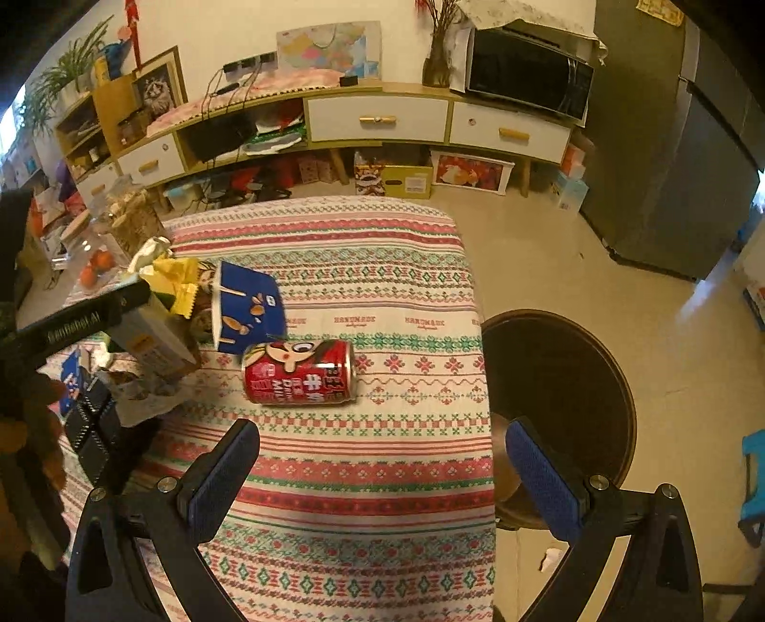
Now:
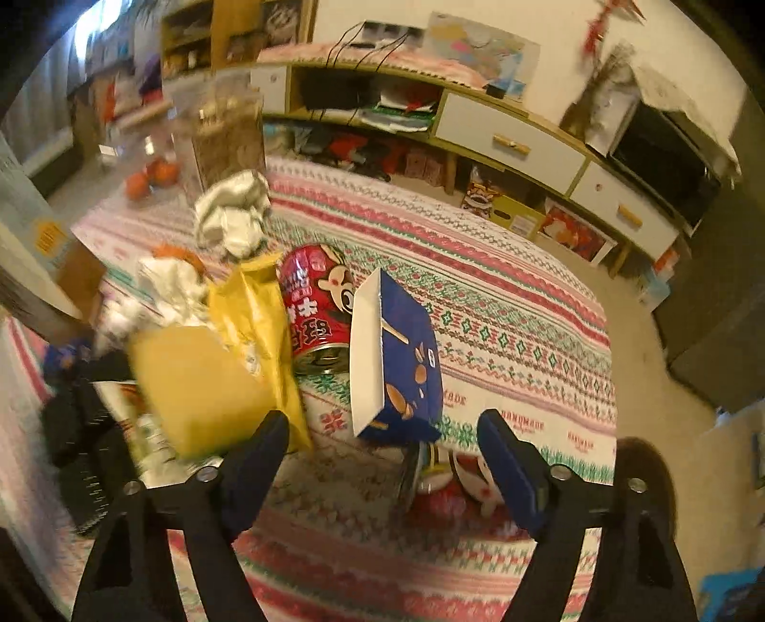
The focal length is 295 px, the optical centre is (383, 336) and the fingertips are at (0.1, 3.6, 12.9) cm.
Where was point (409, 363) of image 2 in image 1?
[246, 305]
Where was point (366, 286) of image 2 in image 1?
[217, 274]
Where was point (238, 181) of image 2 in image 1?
[146, 247]
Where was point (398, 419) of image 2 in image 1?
[238, 335]
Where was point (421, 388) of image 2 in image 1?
[258, 317]
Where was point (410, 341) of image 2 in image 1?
[247, 293]
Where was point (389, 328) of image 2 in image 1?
[226, 290]
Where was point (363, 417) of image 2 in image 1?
[217, 340]
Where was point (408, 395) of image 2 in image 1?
[244, 321]
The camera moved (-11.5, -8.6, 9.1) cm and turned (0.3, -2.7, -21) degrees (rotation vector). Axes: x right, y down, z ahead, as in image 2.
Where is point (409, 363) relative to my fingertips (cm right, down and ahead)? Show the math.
Match in image 1: (246, 305)
Lens distortion: too large to triangulate
Depth ≈ 16.9 cm
Right of the camera = (x - centre x) × depth / focal length = (409 - 383) × 16.9 / 295 = 1.5 cm
Down from the camera = (y - centre y) × depth / focal length = (363 - 336) × 16.9 / 295 = 1.5 cm
Offset = (right, down, depth) - fingertips = (1.5, 1.5, 16.9) - (0.1, 3.6, 12.9) = (1.4, -2.1, 4.0) cm
Between the fingers? no
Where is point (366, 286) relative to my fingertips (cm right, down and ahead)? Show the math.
Match in image 1: (217, 274)
Lens distortion: too large to triangulate
Depth ≈ 17.7 cm
Right of the camera = (x - centre x) × depth / focal length = (366 - 383) × 17.7 / 295 = -1.0 cm
Down from the camera = (y - centre y) × depth / focal length = (286 - 336) × 17.7 / 295 = -3.0 cm
Offset = (right, down, depth) - fingertips = (-1.0, -3.0, 17.7) - (0.1, 3.6, 12.9) = (-1.1, -6.6, 4.8) cm
Between the fingers? no
